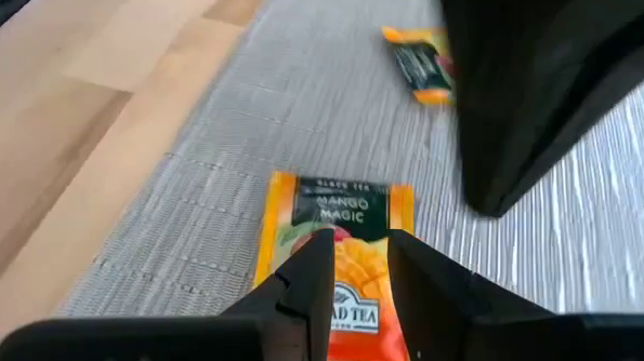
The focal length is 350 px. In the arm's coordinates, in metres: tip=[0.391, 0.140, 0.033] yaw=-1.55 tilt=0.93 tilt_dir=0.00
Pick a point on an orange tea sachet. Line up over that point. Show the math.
Orange tea sachet: at (313, 203)
Going straight down, the gripper lands at: (358, 276)
Gap right in the image: about -0.018 m
Gap up in the image: about 0.032 m
Image right, in the arm's axes = (cos(yaw), sin(yaw)) = (cos(-1.55), sin(-1.55)) = (0.021, -1.000)
Image up, in the arm's axes = (-sin(yaw), cos(yaw)) = (1.000, 0.021)
Move = gap right * image right + gap up * image up = -0.018 * (0.021, -1.000) + 0.032 * (1.000, 0.021) = (0.032, 0.019) m
New position = tip + move = (0.391, 0.140) + (0.032, 0.019) = (0.423, 0.159) m
Distance to move = sqrt(0.032^2 + 0.019^2) = 0.037 m
Already lined up (within 0.02 m)? 0.037 >= 0.02, so no
